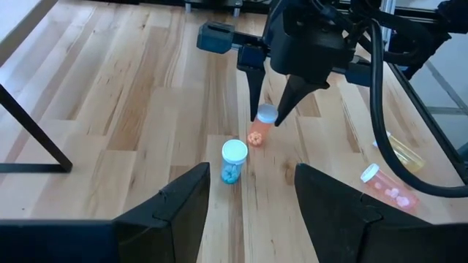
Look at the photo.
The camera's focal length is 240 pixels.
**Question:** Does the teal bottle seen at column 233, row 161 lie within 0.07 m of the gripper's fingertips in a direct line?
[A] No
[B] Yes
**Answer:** A

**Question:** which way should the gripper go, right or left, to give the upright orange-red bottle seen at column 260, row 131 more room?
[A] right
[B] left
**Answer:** B

